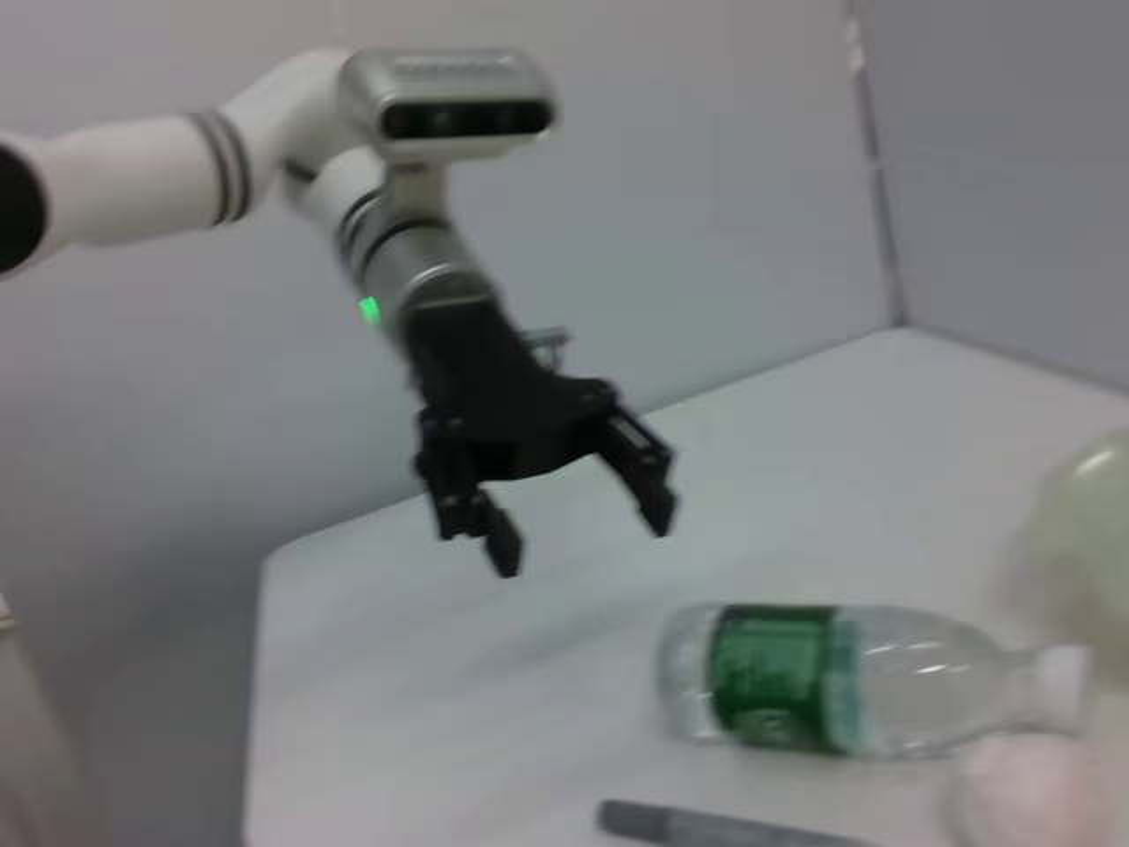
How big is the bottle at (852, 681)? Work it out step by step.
Real size: about 17.4 cm
Edge pixels: (660, 679), (1087, 685)
Size in pixels = sqrt((1087 - 660)^2 + (685 - 679)^2) = 427 px
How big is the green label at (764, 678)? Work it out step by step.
Real size: about 6.1 cm
Edge pixels: (709, 677), (852, 680)
Size in pixels = sqrt((852 - 709)^2 + (680 - 677)^2) = 143 px
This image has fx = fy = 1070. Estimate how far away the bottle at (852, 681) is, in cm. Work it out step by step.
Distance = focal length * real size / size in pixels = 1070 * 17.4 / 427 = 43.6 cm
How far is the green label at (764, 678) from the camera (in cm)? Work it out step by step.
Distance = focal length * real size / size in pixels = 1070 * 6.1 / 143 = 45.6 cm
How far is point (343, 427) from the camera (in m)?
0.90
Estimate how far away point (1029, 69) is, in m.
0.71
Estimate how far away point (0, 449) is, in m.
0.82
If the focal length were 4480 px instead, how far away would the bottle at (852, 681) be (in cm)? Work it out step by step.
Distance = focal length * real size / size in pixels = 4480 * 17.4 / 427 = 182.6 cm
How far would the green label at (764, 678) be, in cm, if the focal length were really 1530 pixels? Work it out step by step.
Distance = focal length * real size / size in pixels = 1530 * 6.1 / 143 = 65.3 cm
